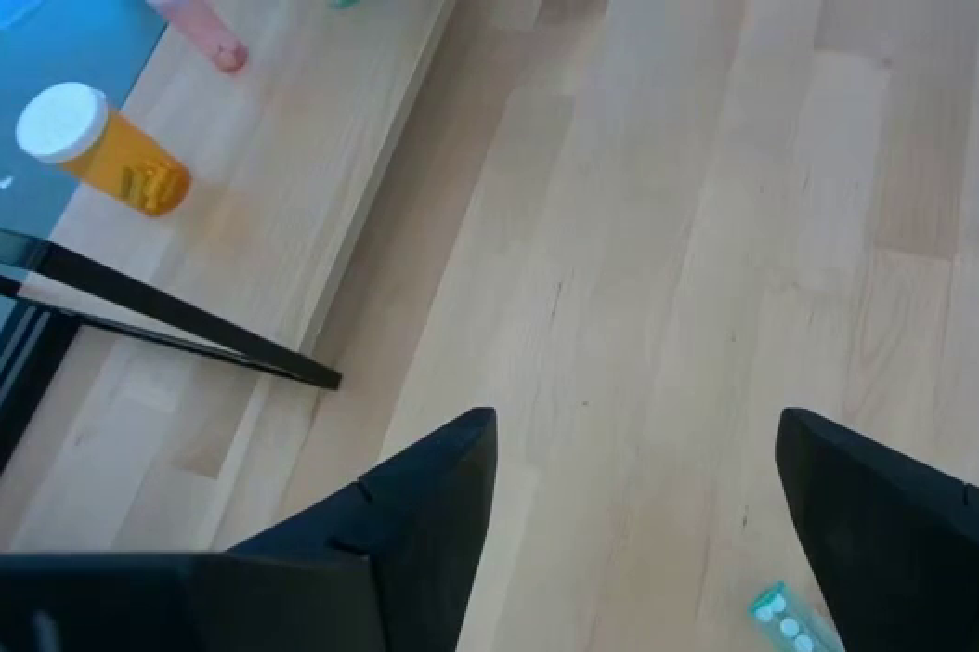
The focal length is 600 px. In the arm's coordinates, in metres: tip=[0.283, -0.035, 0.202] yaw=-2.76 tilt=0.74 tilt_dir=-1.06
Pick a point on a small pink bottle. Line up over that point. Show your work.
Small pink bottle: pixel (218, 39)
Going straight down, the gripper lands at: (651, 534)
Error right in the picture ~ -0.256 m
Error up in the picture ~ 0.290 m
Picture right, in the arm's axes = (cos(yaw), sin(yaw)) = (cos(-2.76), sin(-2.76)) = (-0.928, -0.372)
Picture up, in the arm's axes = (-sin(yaw), cos(yaw)) = (0.372, -0.928)
Move = error right * picture right + error up * picture up = -0.256 * (-0.928, -0.372) + 0.290 * (0.372, -0.928) = (0.345, -0.174) m
Goal = tip + move = (0.283, -0.035) + (0.345, -0.174) = (0.628, -0.209) m
Length of the move = sqrt(0.345**2 + (-0.174)**2) = 0.386 m
Lined up before the move (within 0.02 m)? 0.386 >= 0.02, so no
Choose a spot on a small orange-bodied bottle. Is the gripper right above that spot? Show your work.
Small orange-bodied bottle: pixel (75, 132)
Going straight down, the gripper lands at: (651, 534)
Error right in the picture ~ -0.281 m
Error up in the picture ~ 0.186 m
Picture right, in the arm's axes = (cos(yaw), sin(yaw)) = (cos(-2.76), sin(-2.76)) = (-0.928, -0.372)
Picture up, in the arm's axes = (-sin(yaw), cos(yaw)) = (0.372, -0.928)
Move = error right * picture right + error up * picture up = -0.281 * (-0.928, -0.372) + 0.186 * (0.372, -0.928) = (0.330, -0.068) m
Goal = tip + move = (0.283, -0.035) + (0.330, -0.068) = (0.613, -0.103) m
Length of the move = sqrt(0.330**2 + (-0.068)**2) = 0.337 m
Lined up (within 0.02 m)? 0.337 >= 0.02, so no
